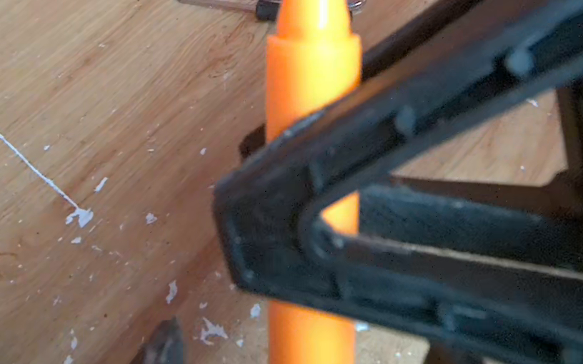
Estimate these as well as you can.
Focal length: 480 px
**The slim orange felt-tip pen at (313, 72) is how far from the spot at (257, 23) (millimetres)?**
307 mm

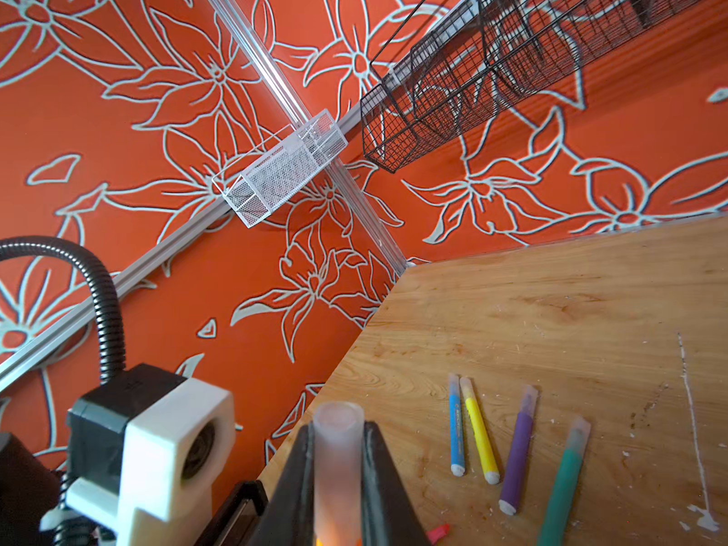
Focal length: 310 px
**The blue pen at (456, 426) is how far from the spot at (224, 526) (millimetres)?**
327 mm

